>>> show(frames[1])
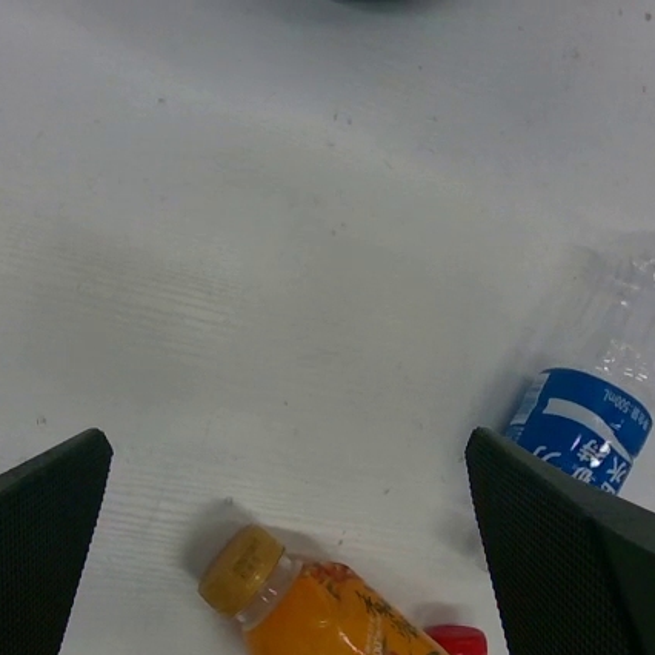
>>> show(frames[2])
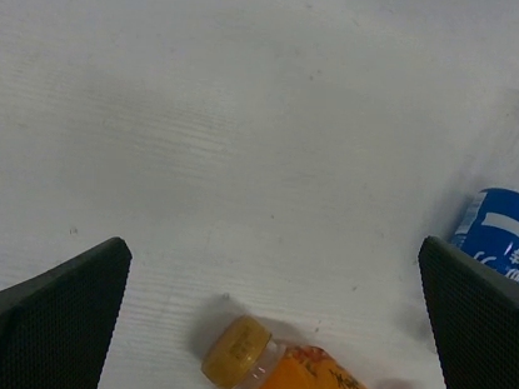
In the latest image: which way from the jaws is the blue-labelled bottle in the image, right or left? right
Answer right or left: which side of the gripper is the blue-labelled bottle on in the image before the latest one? right
